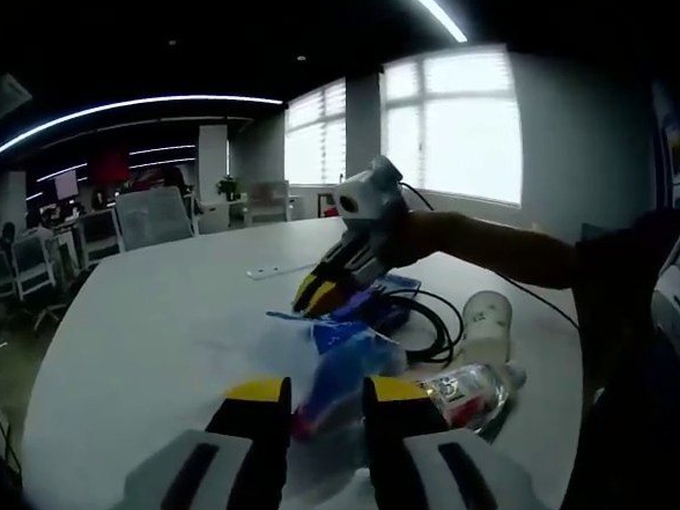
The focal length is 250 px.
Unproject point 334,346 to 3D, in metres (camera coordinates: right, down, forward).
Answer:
(-0.003, 0.054, 0.139)

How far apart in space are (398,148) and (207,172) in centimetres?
435.3

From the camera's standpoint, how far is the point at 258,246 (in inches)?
28.71

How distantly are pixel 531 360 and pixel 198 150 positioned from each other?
614.8 cm

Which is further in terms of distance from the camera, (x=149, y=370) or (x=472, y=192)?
(x=472, y=192)

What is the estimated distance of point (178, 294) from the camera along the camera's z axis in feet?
1.305

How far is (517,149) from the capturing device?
1727mm

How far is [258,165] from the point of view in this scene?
5.305 metres

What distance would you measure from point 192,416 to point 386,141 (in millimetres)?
3284

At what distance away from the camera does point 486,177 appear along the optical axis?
206.6 cm

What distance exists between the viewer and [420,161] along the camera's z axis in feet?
8.632

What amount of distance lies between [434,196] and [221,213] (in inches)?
103.19

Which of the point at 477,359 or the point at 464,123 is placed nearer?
the point at 477,359

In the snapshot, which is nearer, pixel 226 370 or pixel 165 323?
pixel 226 370

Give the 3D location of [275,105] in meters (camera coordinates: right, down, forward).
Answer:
(-1.371, -3.267, 4.505)

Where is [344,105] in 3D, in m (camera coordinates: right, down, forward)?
(0.075, -2.301, 3.280)

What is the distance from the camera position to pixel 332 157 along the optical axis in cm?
372.5

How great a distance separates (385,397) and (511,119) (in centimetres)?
268.7

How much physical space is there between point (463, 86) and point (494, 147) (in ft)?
2.593

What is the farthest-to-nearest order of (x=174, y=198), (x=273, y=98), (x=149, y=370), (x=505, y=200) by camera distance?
(x=273, y=98), (x=505, y=200), (x=174, y=198), (x=149, y=370)

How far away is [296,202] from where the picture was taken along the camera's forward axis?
11.875 ft

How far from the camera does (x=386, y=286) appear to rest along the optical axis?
410mm

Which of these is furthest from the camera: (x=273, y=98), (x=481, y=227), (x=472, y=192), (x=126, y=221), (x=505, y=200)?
(x=273, y=98)
